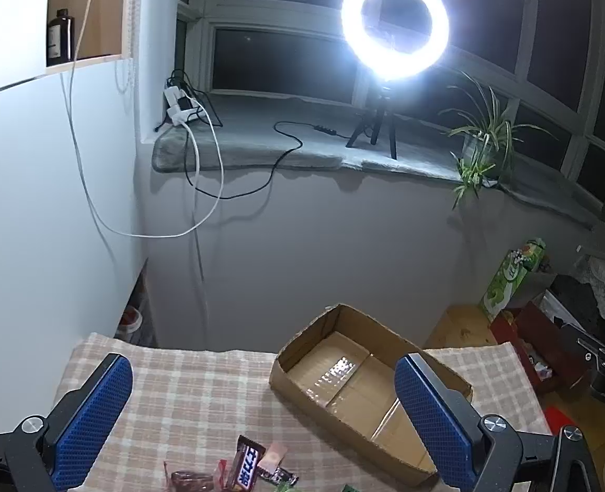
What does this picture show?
Two blue-padded gripper fingers reach over a checked cloth holding an open cardboard box and some packaged snacks, with a lit ring light and a leafy plant on a window ledge behind.
Give me the depth of the dark red packet @ [192, 484]. Use centimetres.
It's about 26.3 centimeters away.
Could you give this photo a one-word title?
Workspace
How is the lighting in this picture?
Dim, with one bright glaring light
